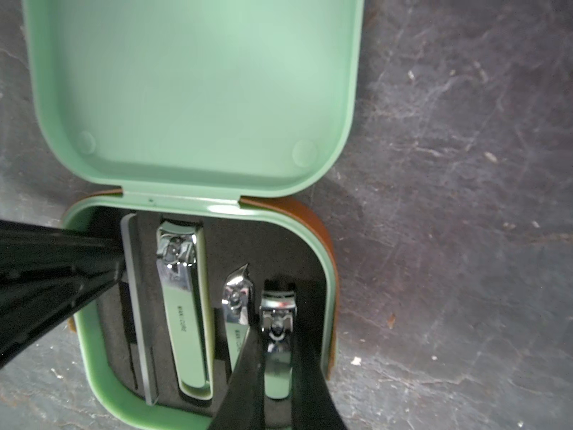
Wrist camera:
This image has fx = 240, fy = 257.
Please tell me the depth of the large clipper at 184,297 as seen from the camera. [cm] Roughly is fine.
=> 10 cm
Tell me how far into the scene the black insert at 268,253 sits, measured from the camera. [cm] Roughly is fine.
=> 9 cm
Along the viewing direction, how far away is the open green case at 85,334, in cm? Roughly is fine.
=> 11 cm
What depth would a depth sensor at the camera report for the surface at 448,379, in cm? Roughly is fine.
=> 11 cm
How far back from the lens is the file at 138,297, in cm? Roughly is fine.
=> 10 cm
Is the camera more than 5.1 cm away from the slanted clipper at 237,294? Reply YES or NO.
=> YES
